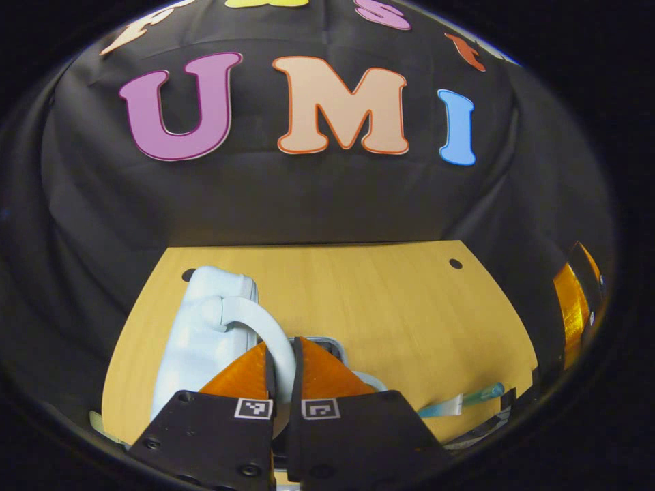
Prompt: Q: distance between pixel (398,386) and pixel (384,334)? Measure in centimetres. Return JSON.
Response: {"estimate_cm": 14.9}

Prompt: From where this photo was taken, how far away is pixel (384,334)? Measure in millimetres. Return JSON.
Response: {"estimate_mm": 463}

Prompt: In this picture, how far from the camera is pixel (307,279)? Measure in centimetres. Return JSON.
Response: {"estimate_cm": 58.9}

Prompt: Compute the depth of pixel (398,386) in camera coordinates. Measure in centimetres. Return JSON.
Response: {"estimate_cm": 34.9}

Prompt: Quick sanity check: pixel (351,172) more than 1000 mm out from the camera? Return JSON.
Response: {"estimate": false}

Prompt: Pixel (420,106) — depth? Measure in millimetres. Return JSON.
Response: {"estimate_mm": 441}

